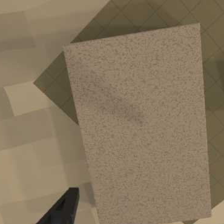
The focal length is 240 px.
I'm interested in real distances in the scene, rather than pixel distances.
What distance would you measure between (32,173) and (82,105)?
0.106m

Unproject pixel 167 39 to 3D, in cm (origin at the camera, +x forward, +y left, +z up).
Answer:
(17.5, -4.1, 5.3)

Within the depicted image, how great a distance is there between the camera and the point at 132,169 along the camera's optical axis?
7.94 inches

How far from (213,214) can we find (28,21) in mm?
266

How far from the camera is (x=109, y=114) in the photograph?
0.624ft

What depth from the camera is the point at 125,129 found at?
7.60 inches

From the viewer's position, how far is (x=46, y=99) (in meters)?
0.226

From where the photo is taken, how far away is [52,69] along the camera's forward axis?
0.219m

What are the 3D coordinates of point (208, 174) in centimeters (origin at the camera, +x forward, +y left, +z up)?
(20.2, -8.2, -5.3)

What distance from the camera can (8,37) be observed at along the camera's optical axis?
213mm

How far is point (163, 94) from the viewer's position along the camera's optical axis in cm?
18.5

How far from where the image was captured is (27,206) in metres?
0.255
